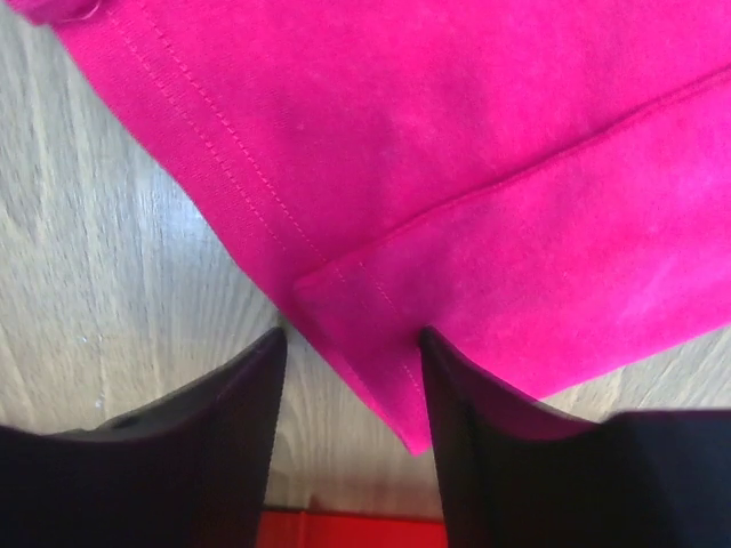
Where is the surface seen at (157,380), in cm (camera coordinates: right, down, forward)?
(-7.6, 3.8, 16.0)

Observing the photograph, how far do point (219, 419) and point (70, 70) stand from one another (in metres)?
0.093

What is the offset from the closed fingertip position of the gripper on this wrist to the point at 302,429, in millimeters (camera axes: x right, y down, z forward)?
(-20, 41, 27)

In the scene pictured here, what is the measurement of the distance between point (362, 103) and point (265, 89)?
0.024 metres

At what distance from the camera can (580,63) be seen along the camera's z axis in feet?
0.361

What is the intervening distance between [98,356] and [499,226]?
140mm

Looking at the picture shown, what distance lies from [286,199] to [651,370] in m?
0.147

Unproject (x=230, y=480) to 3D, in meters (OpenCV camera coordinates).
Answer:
(-0.027, 0.040, 0.088)

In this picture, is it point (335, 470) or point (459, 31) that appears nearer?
point (459, 31)

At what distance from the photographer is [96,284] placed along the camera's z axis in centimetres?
13.9

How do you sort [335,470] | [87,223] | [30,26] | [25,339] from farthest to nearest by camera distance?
[335,470], [25,339], [87,223], [30,26]

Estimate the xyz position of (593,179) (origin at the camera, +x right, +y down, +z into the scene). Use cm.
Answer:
(6.3, -2.7, 12.4)

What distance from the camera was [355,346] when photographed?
14.9cm

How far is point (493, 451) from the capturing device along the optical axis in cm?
6.1

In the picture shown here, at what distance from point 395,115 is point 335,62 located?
2.0 cm

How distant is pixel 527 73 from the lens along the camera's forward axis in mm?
111

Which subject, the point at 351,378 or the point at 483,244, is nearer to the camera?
the point at 483,244

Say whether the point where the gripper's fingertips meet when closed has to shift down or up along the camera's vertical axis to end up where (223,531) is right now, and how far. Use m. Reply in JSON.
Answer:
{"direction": "down", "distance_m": 0.028}

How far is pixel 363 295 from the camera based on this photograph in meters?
0.139

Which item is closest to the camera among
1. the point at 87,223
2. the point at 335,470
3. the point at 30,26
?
the point at 30,26

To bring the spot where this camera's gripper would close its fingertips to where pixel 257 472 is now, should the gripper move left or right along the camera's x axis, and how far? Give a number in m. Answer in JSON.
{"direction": "left", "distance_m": 0.021}

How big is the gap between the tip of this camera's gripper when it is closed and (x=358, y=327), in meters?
0.006

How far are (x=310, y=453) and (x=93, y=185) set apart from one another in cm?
12.6

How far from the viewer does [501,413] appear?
77mm

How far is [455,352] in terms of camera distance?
0.387ft

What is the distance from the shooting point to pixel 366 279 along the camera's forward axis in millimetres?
137

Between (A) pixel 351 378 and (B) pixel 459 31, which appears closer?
(B) pixel 459 31
